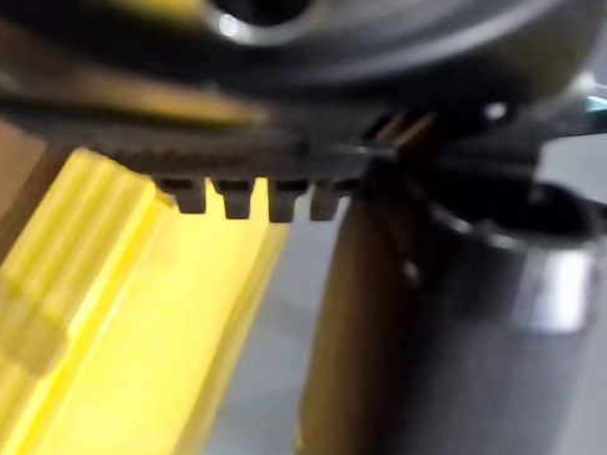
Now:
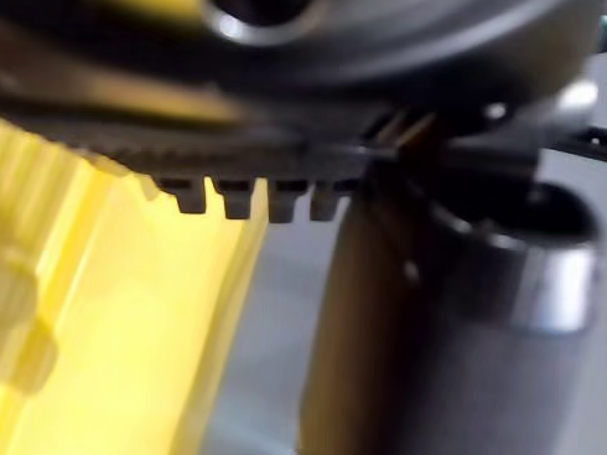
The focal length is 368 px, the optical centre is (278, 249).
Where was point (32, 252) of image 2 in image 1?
[79, 291]
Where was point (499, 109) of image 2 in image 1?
on the gripper
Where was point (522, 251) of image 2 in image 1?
on the gripper
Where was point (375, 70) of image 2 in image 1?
on the gripper
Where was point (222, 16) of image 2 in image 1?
moved
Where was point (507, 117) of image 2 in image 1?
on the gripper
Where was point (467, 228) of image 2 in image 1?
on the gripper
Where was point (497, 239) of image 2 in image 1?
on the gripper
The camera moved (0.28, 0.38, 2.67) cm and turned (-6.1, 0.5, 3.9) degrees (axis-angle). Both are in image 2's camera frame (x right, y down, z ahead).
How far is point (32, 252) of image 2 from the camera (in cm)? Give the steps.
Match in image 1: (79, 291)
Lens distortion: small
With the camera's turn undone = (79, 291) rotated by (6.1, -0.5, -3.9) degrees = (79, 265)
Disparity in x = 79 - 32 = 47 px
Pixels from centre = 79 - 278 = -199 px
Depth = (focal length * move right - pixels from centre * move ahead) / disparity = (368 * 0.28 - (-199) * 2.67) / 47 = (103.04 - (-531.33)) / 47 = 634.37 / 47 = 13.5 cm
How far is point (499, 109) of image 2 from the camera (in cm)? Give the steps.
Match in image 1: it moves with the camera, so can't triangulate
Depth ~ 5.2 cm
